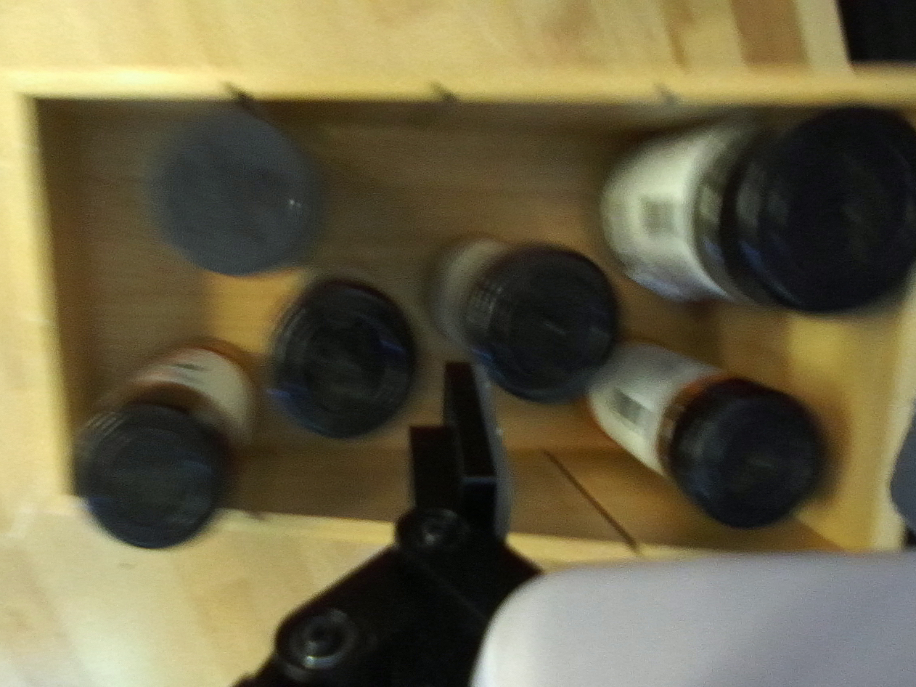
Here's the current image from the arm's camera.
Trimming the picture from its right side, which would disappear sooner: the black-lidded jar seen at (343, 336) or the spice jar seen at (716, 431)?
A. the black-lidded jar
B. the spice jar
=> B
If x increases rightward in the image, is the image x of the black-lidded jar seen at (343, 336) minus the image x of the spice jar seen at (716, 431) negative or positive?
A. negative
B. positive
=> A
